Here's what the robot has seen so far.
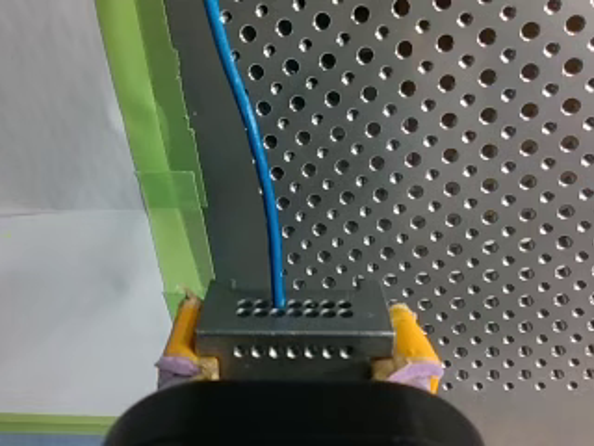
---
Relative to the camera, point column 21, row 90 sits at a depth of 34.6 cm.
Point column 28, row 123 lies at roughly 35.6 cm from the camera.
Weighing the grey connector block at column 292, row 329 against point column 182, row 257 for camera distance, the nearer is the grey connector block at column 292, row 329.
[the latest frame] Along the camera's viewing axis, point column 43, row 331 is 44.3 cm out.
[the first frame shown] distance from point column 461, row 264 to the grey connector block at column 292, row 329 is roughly 25.0 cm
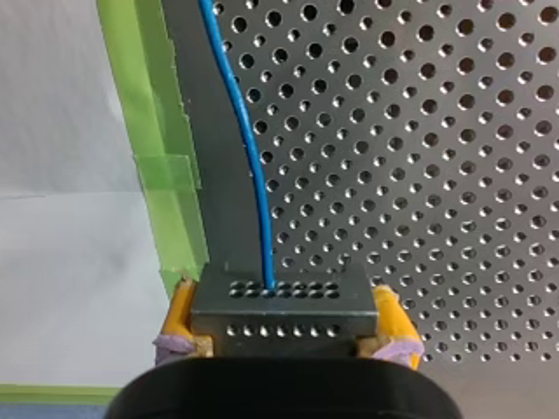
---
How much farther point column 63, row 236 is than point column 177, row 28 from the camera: 9.8 cm.
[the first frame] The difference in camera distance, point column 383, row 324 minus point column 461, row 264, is -22.7 cm.
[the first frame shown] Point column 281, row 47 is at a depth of 29.9 cm.
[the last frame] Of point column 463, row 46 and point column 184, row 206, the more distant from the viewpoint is point column 184, row 206.
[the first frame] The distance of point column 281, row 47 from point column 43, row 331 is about 30.1 cm.
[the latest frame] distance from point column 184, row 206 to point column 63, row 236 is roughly 11.0 cm
